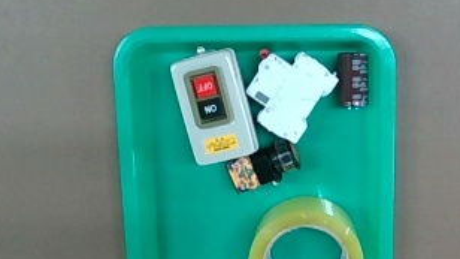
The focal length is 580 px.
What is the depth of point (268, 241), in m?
0.55
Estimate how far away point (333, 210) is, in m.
0.57
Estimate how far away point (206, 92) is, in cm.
51.8
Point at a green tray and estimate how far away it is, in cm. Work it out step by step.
Location: (188, 225)
Edges: (123, 191), (393, 191)
Size in the image = 393 - 123 = 270 px
Physical size ≈ 26.2 cm
Distance from the camera = focal length · physical size / size in the image = 580 · 26.2 / 270 = 56.3 cm
